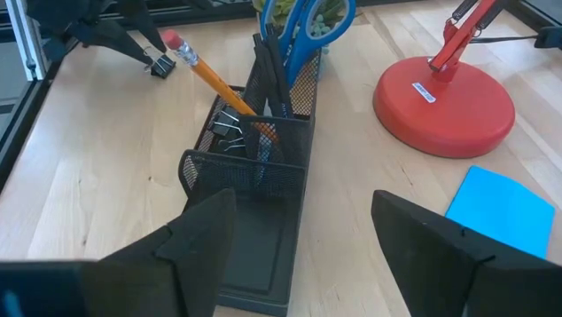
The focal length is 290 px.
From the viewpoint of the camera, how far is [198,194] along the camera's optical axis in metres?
0.272

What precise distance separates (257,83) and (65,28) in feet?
0.830

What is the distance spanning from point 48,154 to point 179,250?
1.114 ft

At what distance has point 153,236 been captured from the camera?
0.070 meters

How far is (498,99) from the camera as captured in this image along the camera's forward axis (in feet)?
1.064

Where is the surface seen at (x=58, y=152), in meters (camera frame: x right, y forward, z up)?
(-0.245, 0.312, 0.007)

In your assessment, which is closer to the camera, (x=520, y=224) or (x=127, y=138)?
(x=520, y=224)

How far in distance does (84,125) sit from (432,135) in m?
0.390

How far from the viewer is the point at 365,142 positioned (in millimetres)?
317

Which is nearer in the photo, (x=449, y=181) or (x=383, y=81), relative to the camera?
(x=449, y=181)

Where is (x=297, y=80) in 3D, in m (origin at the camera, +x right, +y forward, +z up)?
(0.015, 0.261, 0.071)

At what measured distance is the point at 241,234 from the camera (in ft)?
0.822

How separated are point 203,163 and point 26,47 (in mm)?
332

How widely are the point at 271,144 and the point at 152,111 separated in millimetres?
194

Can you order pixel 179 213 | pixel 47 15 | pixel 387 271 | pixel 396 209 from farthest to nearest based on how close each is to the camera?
pixel 47 15
pixel 179 213
pixel 387 271
pixel 396 209

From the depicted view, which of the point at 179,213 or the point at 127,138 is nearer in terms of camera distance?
the point at 179,213

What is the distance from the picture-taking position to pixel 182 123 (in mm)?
335

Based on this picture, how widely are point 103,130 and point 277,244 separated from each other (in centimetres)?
24.5

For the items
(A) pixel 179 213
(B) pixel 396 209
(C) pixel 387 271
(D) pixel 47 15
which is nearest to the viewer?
(B) pixel 396 209

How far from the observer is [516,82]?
1.237 ft

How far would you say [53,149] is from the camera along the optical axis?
314 millimetres

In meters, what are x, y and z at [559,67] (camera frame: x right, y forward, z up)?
(0.386, 0.395, 0.126)

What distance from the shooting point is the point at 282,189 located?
0.847ft
